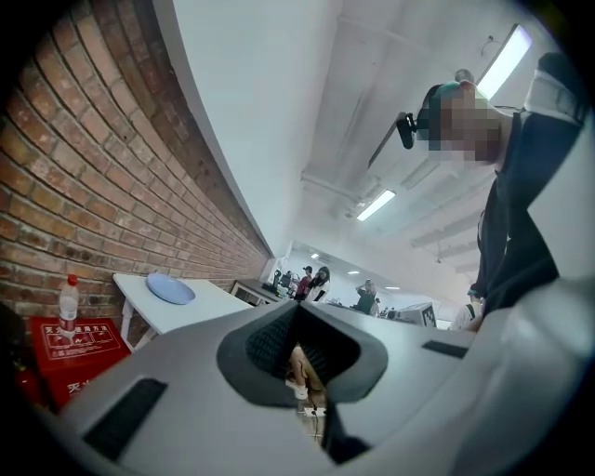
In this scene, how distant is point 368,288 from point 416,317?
365.6cm

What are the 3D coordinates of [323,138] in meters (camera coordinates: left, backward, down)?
(-0.409, -1.930, -1.550)

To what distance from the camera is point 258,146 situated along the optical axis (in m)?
0.782

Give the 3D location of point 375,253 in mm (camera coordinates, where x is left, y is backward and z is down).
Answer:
(-2328, -3857, 516)

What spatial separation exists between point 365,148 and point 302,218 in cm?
250.3

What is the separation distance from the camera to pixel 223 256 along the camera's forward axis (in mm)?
1239

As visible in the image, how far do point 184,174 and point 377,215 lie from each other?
3.897 m

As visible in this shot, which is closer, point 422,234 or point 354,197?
point 354,197

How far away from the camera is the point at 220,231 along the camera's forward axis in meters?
1.039

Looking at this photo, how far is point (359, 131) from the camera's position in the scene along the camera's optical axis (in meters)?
1.655

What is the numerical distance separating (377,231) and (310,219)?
211.7 centimetres

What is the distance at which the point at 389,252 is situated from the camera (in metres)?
3.840

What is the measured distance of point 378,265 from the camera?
3793 millimetres

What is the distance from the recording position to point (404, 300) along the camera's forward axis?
380.4cm

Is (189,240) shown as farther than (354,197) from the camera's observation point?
No

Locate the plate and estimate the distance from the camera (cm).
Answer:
[172, 288], 55.5 cm

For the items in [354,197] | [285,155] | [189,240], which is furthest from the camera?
[354,197]

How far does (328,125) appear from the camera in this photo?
66.26 inches
